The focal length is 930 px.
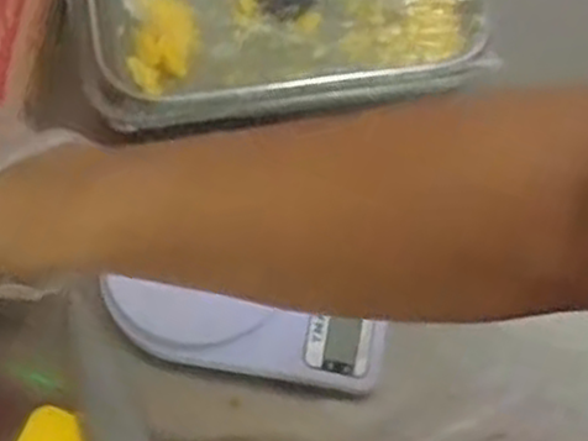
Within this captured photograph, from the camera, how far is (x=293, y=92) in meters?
0.662

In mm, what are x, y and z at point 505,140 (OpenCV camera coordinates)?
(78, -29, 356)

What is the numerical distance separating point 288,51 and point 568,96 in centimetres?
39.1

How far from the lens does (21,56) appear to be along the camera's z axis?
634 mm

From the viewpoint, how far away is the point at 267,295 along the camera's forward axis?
390 millimetres

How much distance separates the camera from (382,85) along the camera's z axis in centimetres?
67.9

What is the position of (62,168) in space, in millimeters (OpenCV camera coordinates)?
(-93, -20, 370)

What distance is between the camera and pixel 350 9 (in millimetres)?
733

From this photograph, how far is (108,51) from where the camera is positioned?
2.321ft

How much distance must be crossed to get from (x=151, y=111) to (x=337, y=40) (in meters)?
0.173

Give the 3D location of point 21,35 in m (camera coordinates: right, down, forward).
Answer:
(-0.182, -0.123, 0.624)

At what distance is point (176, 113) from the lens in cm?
65.9

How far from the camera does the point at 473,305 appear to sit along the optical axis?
37.9cm

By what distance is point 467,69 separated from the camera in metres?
0.694

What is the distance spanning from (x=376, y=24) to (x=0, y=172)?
0.431m
